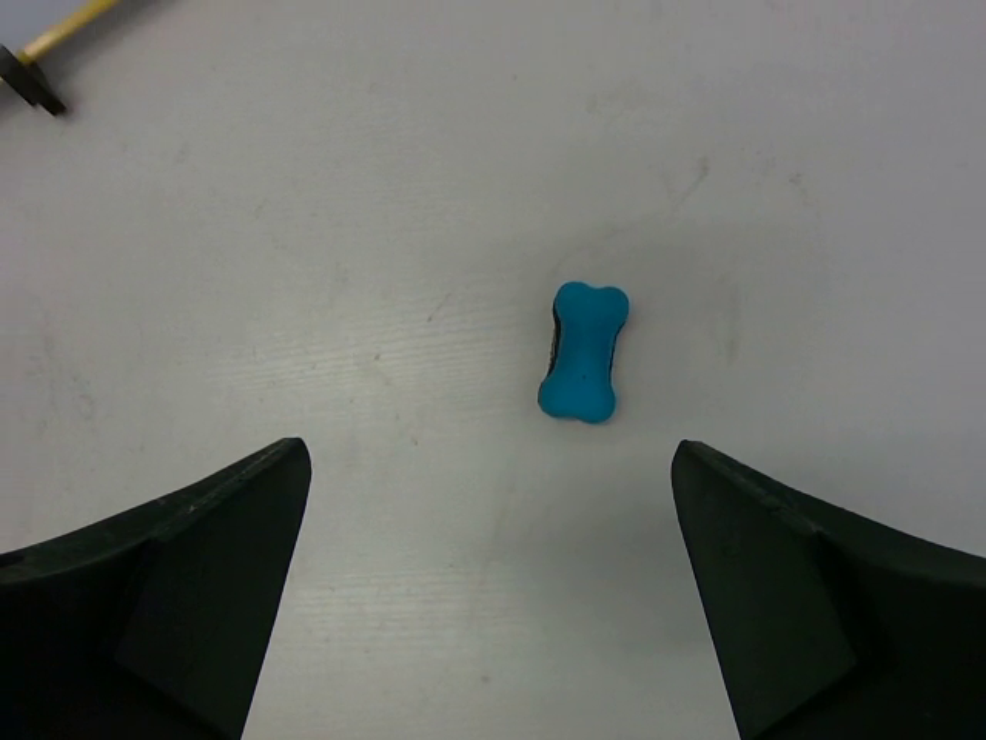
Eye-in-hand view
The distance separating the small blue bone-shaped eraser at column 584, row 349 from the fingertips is 16.8 cm.
